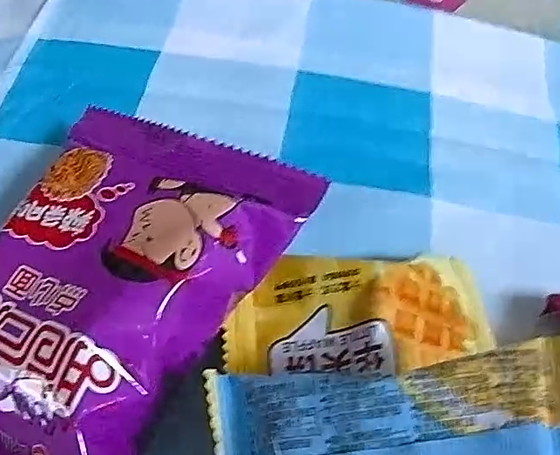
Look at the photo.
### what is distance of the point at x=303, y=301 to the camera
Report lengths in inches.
7.1 in.

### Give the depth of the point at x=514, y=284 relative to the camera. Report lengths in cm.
20.9 cm from the camera.

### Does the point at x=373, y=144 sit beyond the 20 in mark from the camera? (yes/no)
No.

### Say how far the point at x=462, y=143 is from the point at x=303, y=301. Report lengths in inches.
Straight line: 4.0 in.

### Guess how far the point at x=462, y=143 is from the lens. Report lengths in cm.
Looks like 24.1 cm.

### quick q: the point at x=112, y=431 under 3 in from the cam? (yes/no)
No.

